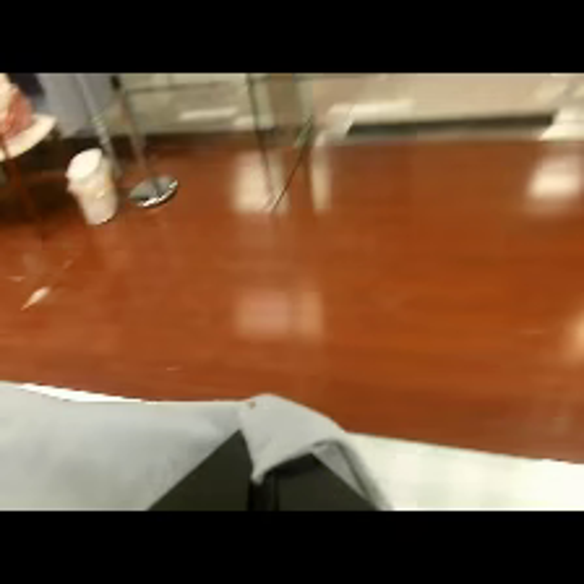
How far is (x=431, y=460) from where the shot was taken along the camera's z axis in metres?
0.78

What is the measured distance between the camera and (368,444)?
0.81 metres
